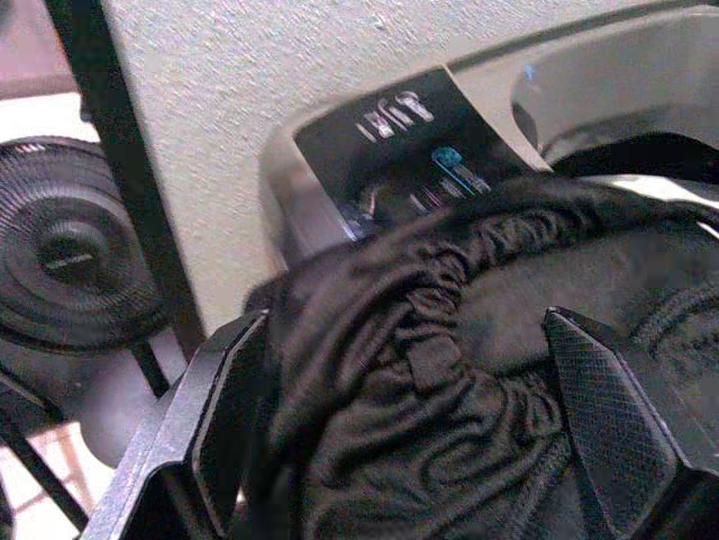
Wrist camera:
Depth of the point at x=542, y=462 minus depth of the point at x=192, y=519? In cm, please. The point at x=542, y=462 sits 2.8 cm further back.
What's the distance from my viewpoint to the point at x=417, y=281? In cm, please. It's about 12.9 cm away.
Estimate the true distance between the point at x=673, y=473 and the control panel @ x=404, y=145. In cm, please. Roughly 17.7 cm.
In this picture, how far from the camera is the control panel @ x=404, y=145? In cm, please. I'd say 22.0 cm.
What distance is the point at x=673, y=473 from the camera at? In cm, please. Depth: 6.8 cm.
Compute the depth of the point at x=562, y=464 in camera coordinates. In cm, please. That's 10.3 cm.
